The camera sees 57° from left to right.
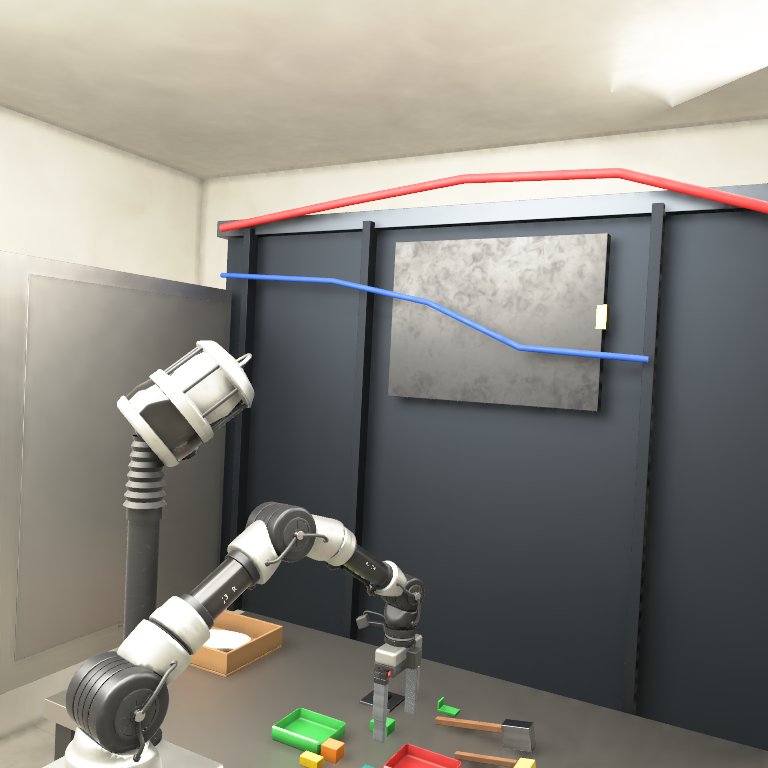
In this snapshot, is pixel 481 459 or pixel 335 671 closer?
pixel 335 671

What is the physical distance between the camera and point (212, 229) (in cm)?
377.5

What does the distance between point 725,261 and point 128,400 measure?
1544 mm

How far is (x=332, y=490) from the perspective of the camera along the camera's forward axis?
2463mm

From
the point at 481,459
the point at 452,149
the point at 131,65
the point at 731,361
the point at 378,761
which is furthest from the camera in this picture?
the point at 452,149

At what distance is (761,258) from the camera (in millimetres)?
1833

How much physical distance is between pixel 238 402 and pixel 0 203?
6.995 feet

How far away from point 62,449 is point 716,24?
215.5 cm

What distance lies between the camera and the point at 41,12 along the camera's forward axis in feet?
6.576

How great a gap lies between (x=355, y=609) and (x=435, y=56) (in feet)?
5.867

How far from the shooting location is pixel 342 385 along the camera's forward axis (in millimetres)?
2444

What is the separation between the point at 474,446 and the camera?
7.255 ft

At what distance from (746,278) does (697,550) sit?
0.735 m

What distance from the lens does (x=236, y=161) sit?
3.428 m

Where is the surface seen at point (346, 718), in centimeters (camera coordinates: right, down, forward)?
(-9.5, 84.9, 179.2)

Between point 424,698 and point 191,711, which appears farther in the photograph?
point 424,698

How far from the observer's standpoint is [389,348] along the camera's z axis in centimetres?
235.6

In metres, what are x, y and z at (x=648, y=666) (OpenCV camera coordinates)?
(0.736, 0.786, 1.965)

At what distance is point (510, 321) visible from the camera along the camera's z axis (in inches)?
82.83

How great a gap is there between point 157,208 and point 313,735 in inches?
106.51

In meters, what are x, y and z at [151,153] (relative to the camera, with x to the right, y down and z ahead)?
(-1.107, -1.098, 3.364)

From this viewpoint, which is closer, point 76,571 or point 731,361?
point 731,361

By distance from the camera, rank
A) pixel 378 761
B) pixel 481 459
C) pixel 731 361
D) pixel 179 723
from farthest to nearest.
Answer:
1. pixel 481 459
2. pixel 731 361
3. pixel 179 723
4. pixel 378 761
